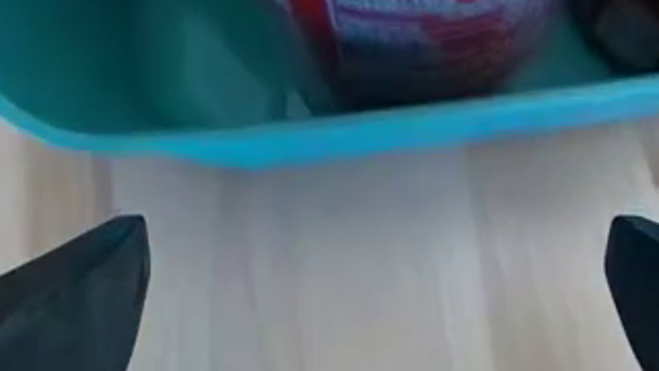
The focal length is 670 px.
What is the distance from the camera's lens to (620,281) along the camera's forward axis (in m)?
0.11

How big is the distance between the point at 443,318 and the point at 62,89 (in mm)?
106

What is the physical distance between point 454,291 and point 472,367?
19 millimetres

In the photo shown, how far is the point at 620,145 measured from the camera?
176 millimetres

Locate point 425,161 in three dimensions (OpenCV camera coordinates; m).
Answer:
(0.026, -0.007, 0.181)

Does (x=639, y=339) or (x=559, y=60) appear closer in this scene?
(x=639, y=339)

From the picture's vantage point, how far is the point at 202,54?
189mm

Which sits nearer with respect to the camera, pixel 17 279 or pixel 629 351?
pixel 17 279

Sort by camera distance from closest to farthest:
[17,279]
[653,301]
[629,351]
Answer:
[17,279], [653,301], [629,351]

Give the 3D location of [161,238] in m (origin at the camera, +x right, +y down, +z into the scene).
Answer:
(-0.046, 0.014, 0.184)

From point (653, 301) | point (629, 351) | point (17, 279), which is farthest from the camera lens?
point (629, 351)

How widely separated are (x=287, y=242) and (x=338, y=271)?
0.02 meters

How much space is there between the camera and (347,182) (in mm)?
182

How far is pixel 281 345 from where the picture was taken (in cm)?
17.6

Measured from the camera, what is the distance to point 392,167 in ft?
0.59

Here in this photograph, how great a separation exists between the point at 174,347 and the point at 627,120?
13.3cm

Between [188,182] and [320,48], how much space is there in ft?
0.26

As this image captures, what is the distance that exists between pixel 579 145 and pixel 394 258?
5.7cm

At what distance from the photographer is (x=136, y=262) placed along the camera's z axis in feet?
0.33

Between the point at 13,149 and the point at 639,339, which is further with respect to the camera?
the point at 13,149

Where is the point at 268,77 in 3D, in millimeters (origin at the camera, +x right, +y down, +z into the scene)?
(-17, -30, 186)

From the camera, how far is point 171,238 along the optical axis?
184mm

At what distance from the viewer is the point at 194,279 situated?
181 mm
